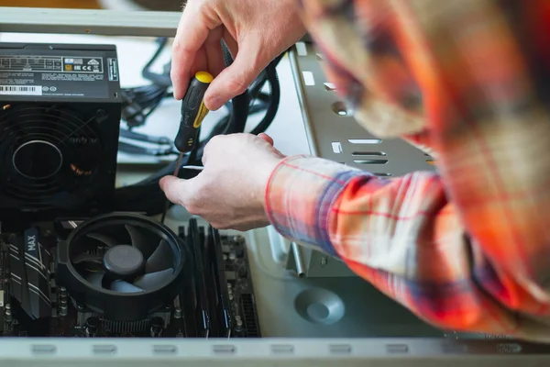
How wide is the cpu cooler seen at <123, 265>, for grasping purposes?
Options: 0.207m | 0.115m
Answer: 0.115m
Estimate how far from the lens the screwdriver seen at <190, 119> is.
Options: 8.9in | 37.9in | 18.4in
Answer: 37.9in
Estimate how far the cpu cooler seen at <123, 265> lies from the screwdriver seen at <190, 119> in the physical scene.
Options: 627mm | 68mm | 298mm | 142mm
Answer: 142mm
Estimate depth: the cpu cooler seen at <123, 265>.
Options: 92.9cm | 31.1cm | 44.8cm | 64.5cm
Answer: 92.9cm
